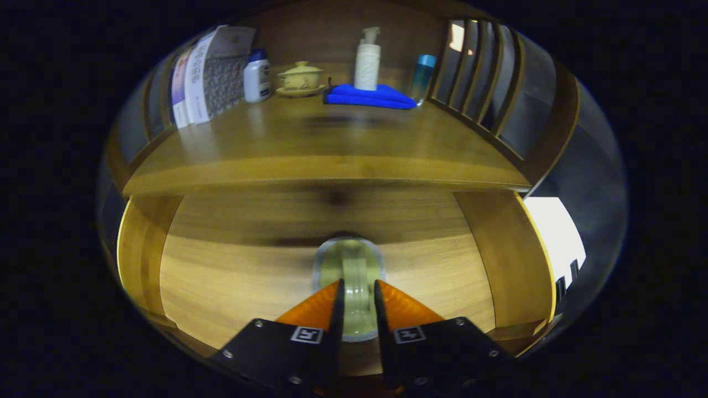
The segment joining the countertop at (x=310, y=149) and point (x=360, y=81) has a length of 235 mm.
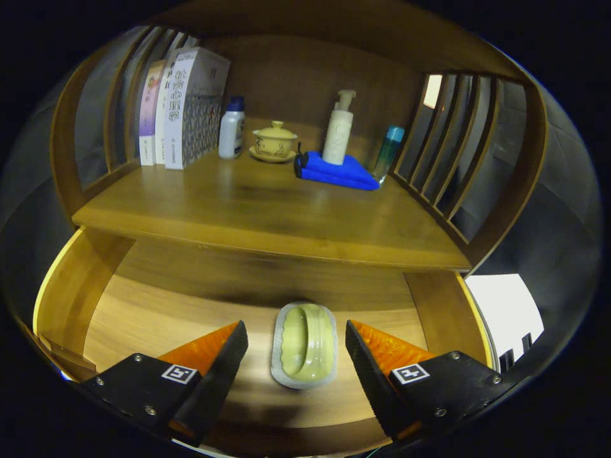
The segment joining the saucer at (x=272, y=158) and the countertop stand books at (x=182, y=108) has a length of 187 mm.
